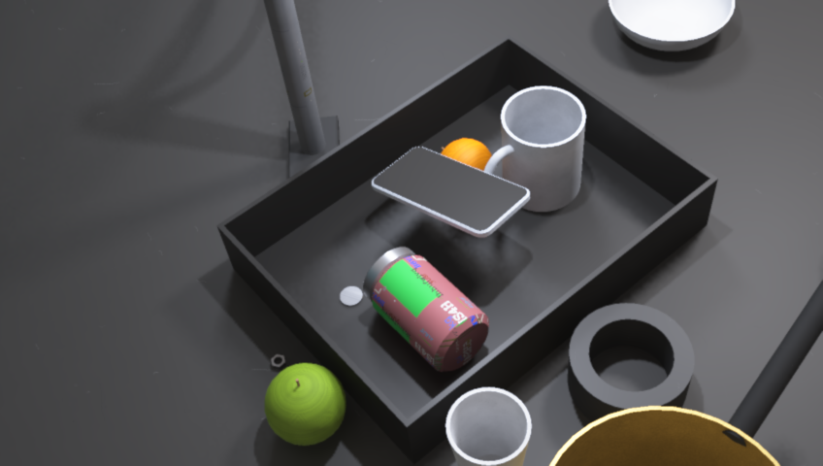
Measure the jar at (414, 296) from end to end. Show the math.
Actual size ≈ 13.0 cm
Opposite edges: (377, 260), (474, 355)
Size in pixels = √((474 − 377)² + (355 − 260)²) = 136 px
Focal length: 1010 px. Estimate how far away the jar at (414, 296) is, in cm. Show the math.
Distance from the camera = focal length × actual size ÷ size in pixels = 1010 × 13.0 ÷ 136 = 96.5 cm
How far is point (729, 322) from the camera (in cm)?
97.6
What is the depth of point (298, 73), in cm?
104.0
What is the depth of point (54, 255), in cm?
109.9
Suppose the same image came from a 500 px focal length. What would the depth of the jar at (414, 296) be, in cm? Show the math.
Distance from the camera = focal length × actual size ÷ size in pixels = 500 × 13.0 ÷ 136 = 47.8 cm
